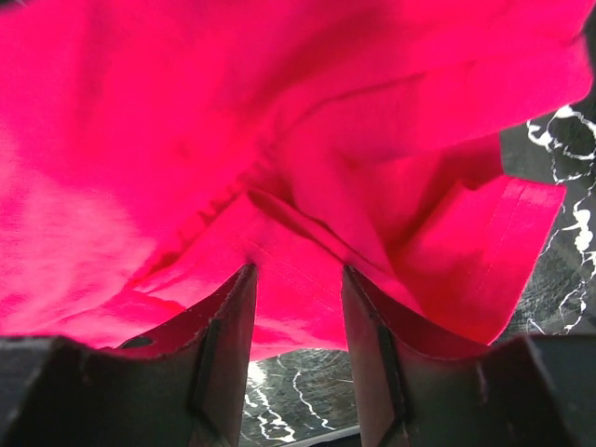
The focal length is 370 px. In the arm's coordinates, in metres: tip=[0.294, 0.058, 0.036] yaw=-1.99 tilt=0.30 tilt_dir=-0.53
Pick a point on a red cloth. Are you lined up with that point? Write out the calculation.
Red cloth: at (187, 140)
Spot straight below the gripper: (296, 261)
Gap right in the image ≈ -0.039 m
Gap up in the image ≈ 0.053 m
Image right, in the arm's axes = (cos(yaw), sin(yaw)) = (cos(-1.99), sin(-1.99)) = (-0.407, -0.913)
Image up, in the arm's axes = (-sin(yaw), cos(yaw)) = (0.913, -0.407)
Move = gap right * image right + gap up * image up = -0.039 * (-0.407, -0.913) + 0.053 * (0.913, -0.407) = (0.064, 0.014) m
New position = tip + move = (0.294, 0.058) + (0.064, 0.014) = (0.358, 0.072) m
Distance to move = sqrt(0.064^2 + 0.014^2) = 0.066 m
Lined up (within 0.02 m)? 0.066 >= 0.02, so no
